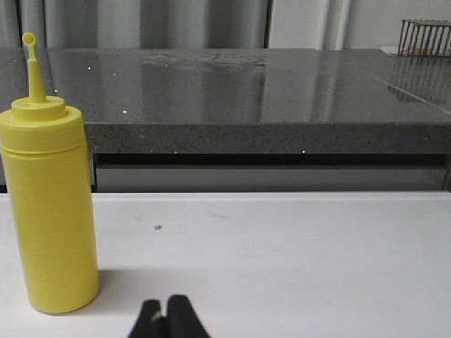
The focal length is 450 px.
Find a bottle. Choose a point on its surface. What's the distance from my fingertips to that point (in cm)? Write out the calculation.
Where the fingertips would meet: at (176, 332), depth ≈ 11.7 cm
Bottle: at (43, 142), depth ≈ 30.9 cm
Ahead = object depth - fingertip depth = 30.9 - 11.7 = 19.2 cm
Right of the fingertips ≈ -8.6 cm
Down from the fingertips ≈ -7.8 cm
Straight-line distance = √(ahead² + right² + down²) = √(19.2² + (-8.6)² + (-7.8)²) = 22.4 cm
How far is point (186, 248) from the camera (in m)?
0.474
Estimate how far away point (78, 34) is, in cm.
111.6
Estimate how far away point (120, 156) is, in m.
0.598
